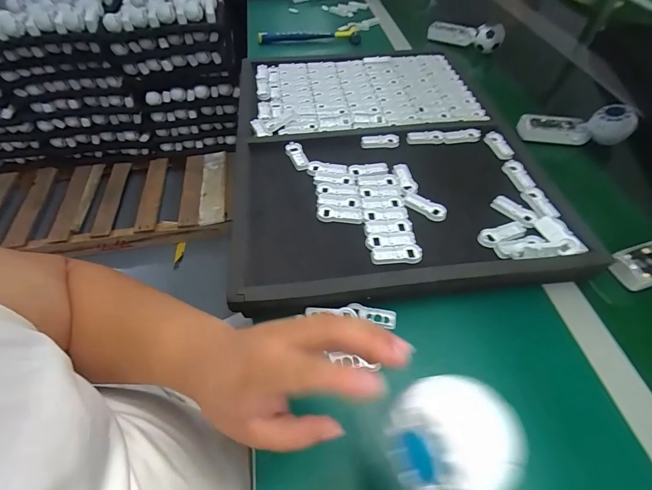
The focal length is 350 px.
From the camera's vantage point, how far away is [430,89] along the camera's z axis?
2.033 feet

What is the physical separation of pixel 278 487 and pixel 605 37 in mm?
1162

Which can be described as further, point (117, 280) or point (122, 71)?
point (122, 71)

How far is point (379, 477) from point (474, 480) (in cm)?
19.6

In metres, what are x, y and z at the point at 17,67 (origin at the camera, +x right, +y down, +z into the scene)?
(-1.095, -0.629, 1.226)

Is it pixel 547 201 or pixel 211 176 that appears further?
pixel 211 176

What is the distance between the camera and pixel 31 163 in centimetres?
143.3

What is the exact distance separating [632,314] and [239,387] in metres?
0.525

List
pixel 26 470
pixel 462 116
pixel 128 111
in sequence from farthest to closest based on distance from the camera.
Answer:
pixel 128 111 > pixel 462 116 > pixel 26 470

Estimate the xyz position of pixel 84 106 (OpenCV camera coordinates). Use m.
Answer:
(-0.942, -0.540, 1.344)

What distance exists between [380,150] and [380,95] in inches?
6.14

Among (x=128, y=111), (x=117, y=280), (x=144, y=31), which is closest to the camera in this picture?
(x=117, y=280)

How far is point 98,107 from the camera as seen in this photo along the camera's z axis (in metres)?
1.354

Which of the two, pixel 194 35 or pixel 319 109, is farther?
pixel 194 35

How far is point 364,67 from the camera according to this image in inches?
26.48

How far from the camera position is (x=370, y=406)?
34.8 centimetres

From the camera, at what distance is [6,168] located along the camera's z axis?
1.418m

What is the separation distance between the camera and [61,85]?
1287mm

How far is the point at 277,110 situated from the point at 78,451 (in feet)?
1.687

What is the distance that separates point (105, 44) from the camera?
122.6 centimetres

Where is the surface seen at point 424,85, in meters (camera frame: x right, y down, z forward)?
(0.179, -0.290, 0.630)

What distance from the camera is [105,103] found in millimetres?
1354

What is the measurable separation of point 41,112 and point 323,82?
1.300 m
